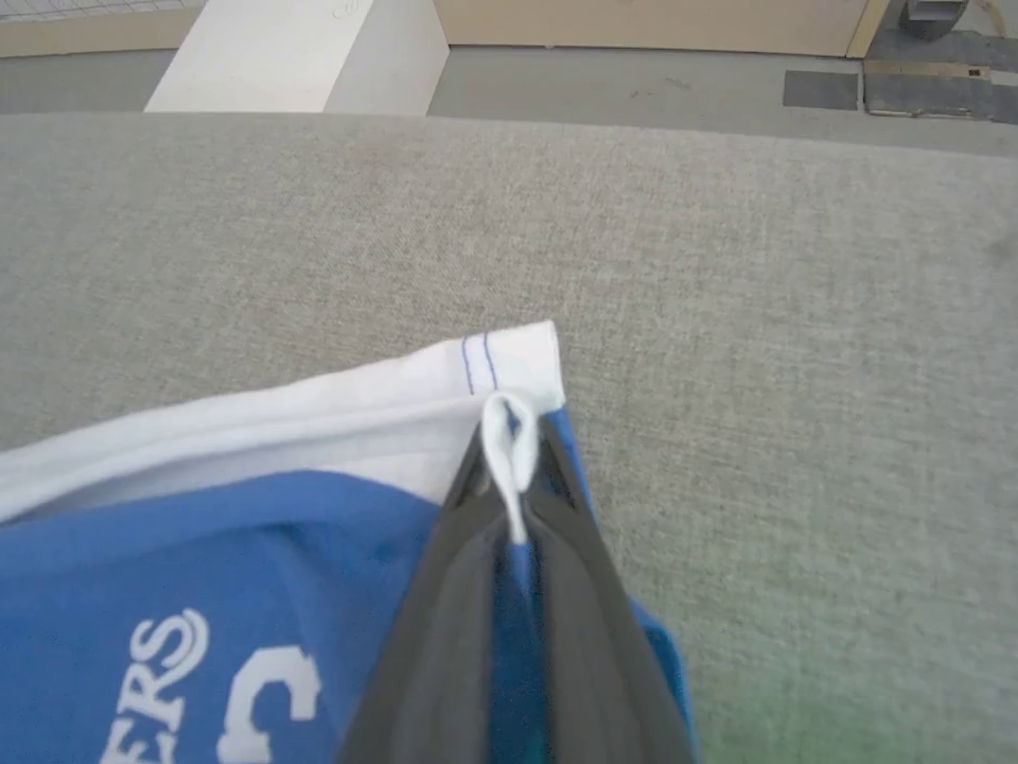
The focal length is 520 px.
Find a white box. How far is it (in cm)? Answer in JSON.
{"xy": [305, 53], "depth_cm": 48.8}
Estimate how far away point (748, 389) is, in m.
0.101
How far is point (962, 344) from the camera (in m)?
0.097
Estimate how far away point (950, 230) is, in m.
0.109
